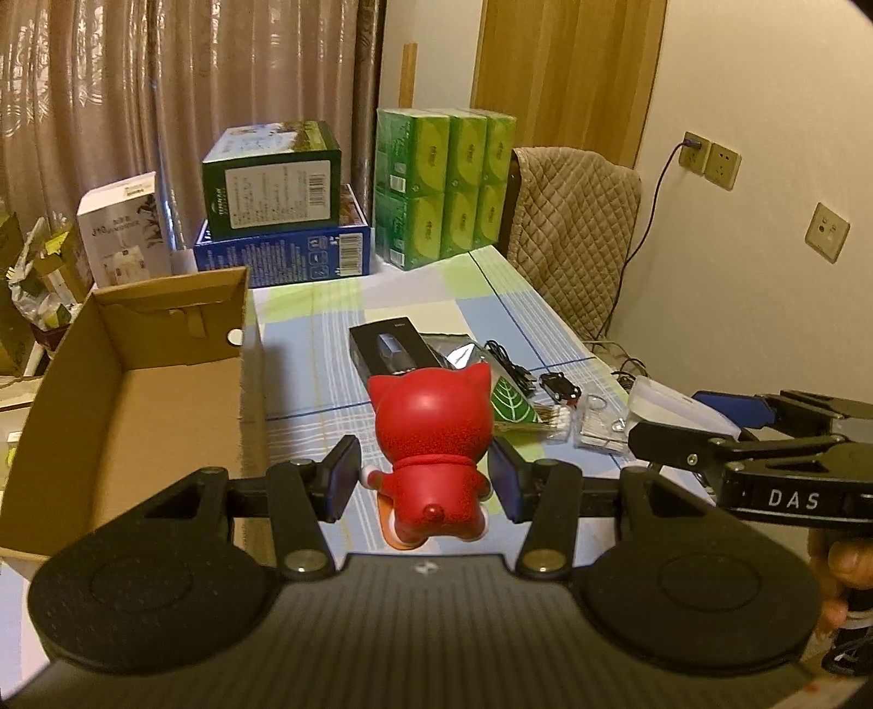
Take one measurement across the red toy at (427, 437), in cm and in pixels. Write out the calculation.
True size ≈ 5.9 cm
Opposite edges: (427, 368), (427, 539)
Size in pixels = 539 - 368 = 171 px
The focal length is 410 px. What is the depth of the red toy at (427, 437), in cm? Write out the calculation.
Distance = focal length · true size / size in pixels = 410 · 5.9 / 171 = 14.1 cm
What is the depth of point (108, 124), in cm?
99.9
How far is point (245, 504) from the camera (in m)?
0.09
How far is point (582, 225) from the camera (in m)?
0.90
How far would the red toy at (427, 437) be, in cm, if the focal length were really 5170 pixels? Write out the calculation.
Distance = focal length · true size / size in pixels = 5170 · 5.9 / 171 = 178.4 cm
